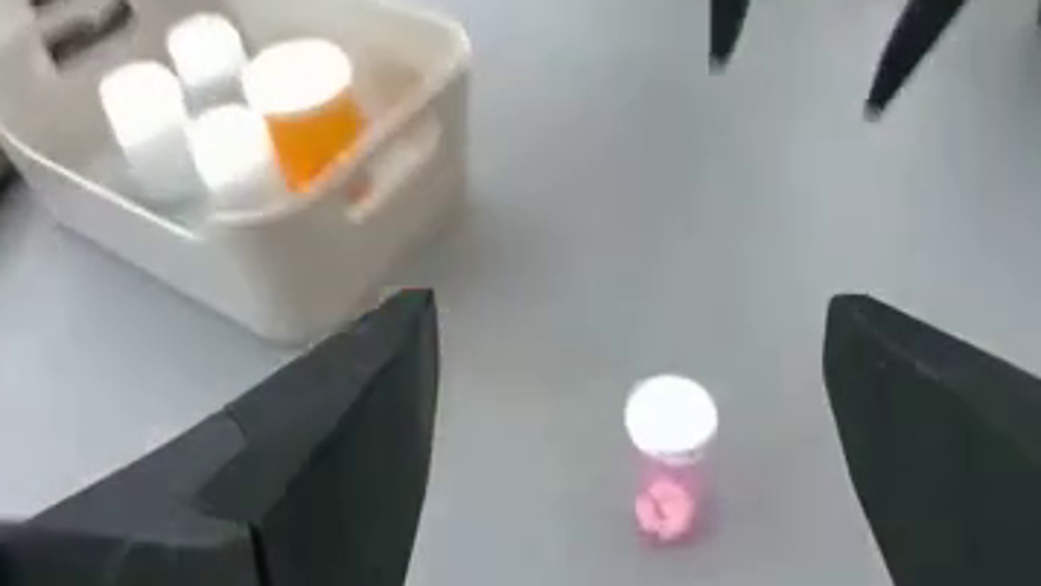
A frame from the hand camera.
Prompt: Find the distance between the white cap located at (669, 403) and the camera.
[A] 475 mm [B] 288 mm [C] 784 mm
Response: B

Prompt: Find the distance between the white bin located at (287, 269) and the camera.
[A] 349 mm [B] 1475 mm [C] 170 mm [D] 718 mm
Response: A

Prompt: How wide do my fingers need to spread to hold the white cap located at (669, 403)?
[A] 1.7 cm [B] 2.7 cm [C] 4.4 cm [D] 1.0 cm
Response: B

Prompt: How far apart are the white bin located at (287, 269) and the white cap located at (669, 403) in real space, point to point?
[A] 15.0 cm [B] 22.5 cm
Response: A

